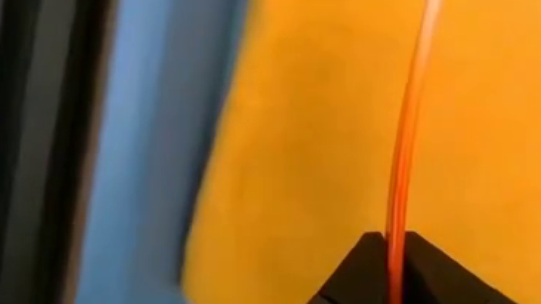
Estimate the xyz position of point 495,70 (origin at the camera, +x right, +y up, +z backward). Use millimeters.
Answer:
(54, 20, -108)

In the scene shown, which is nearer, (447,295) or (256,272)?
(447,295)

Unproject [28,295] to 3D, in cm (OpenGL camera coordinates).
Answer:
(-4.8, -2.9, -10.3)

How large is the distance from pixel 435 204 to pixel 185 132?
0.200 ft

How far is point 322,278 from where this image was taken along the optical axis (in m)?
0.113

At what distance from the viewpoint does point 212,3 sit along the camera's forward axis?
10.4 centimetres

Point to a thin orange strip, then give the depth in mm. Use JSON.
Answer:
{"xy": [419, 87], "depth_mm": 109}

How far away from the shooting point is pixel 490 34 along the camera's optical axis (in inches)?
4.22

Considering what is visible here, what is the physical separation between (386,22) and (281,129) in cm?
3.4

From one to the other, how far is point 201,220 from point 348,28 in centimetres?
5.4

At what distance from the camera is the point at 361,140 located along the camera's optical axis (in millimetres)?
110

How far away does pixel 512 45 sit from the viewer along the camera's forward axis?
107mm

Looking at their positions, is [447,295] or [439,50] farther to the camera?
[439,50]

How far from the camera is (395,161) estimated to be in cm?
10.5

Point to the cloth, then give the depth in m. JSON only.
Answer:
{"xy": [515, 115], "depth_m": 0.110}

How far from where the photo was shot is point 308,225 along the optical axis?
4.40 inches

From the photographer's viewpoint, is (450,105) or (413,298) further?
(450,105)

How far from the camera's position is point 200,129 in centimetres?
11.1
